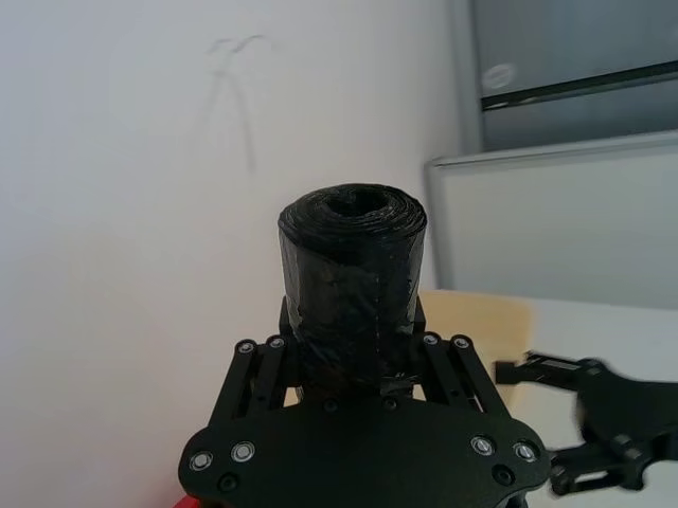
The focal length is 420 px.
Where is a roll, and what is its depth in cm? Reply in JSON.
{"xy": [352, 238], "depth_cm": 11.9}
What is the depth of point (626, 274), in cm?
79.4
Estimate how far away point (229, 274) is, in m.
0.436
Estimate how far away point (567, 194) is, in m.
0.791
